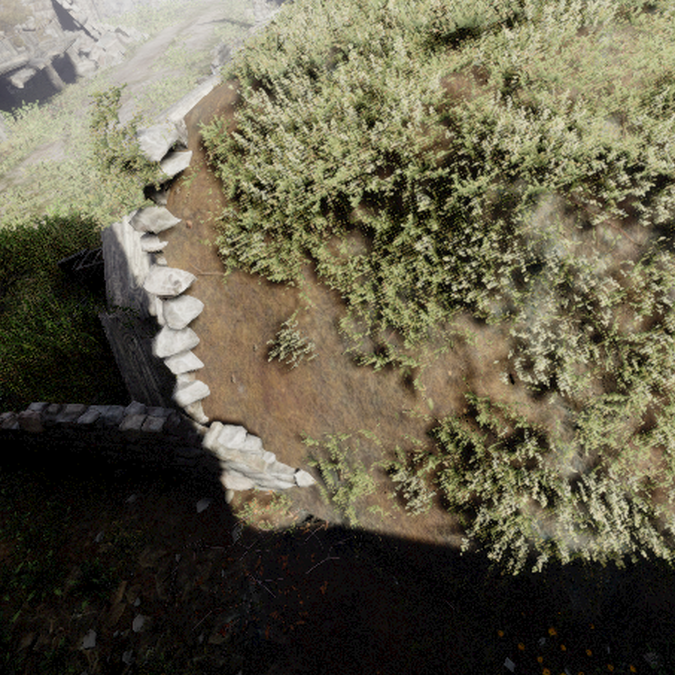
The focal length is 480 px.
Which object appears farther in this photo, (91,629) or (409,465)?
(91,629)

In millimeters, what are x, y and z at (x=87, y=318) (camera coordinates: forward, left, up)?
(6388, 3239, 288)

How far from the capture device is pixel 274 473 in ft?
14.2

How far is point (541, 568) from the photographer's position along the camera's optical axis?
3.26 metres

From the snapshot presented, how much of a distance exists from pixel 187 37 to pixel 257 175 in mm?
22421

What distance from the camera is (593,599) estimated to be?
125 inches

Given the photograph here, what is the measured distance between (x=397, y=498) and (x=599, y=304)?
2.06m

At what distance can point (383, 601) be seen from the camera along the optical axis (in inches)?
148

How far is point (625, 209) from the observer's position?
104 inches

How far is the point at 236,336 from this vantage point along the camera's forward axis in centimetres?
393

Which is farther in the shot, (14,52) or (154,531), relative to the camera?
(14,52)

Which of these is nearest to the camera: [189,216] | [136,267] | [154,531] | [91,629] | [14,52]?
[189,216]

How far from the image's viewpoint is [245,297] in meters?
3.71

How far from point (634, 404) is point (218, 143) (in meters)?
3.15

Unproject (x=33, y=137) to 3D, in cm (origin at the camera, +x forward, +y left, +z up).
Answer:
(1412, 899, 598)

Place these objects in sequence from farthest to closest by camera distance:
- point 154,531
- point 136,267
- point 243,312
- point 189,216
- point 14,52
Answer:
point 14,52 > point 136,267 > point 154,531 > point 243,312 > point 189,216

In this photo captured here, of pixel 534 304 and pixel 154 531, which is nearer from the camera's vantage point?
pixel 534 304

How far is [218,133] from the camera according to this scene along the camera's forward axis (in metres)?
3.15

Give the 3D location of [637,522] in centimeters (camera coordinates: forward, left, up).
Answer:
(284, -177, -108)

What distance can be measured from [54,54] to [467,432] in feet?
67.6

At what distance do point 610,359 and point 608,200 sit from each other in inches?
37.5

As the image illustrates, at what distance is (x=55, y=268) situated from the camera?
26.7 ft

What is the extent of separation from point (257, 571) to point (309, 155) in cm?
331
